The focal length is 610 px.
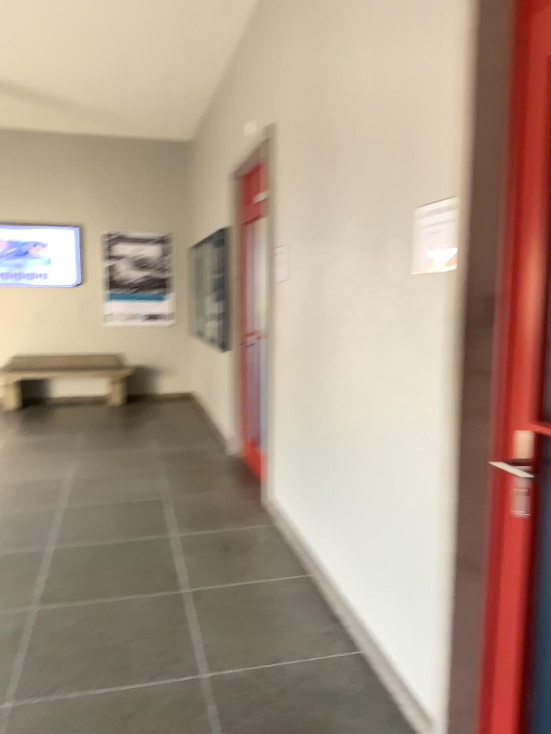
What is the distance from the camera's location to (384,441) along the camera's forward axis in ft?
7.61

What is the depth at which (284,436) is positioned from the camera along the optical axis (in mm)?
3742

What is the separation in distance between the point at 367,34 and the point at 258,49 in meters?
2.19

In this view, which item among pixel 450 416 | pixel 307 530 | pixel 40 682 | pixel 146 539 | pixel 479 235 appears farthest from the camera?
pixel 146 539

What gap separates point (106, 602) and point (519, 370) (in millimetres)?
2136

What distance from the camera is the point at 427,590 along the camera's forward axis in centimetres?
199

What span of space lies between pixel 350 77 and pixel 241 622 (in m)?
2.37

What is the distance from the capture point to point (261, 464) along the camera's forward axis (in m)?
4.53

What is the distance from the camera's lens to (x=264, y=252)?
14.3ft

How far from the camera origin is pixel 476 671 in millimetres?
1820

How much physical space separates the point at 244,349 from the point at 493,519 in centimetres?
337

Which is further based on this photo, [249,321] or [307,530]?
[249,321]

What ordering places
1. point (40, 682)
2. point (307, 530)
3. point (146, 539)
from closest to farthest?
point (40, 682), point (307, 530), point (146, 539)

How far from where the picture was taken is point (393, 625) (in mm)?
2254

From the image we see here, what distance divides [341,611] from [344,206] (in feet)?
5.85

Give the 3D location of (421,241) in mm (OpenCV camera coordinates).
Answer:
(470, -402, 1974)

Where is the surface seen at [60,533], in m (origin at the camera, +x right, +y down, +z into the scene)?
(-1.26, 0.98, 3.56)

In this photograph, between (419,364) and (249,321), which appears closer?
(419,364)

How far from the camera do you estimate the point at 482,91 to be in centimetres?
161

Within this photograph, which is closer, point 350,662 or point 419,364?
point 419,364

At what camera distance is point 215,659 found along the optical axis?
2.37m

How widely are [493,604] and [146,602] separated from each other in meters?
1.66

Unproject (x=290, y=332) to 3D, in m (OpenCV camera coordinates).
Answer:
(0.08, -0.19, 3.60)
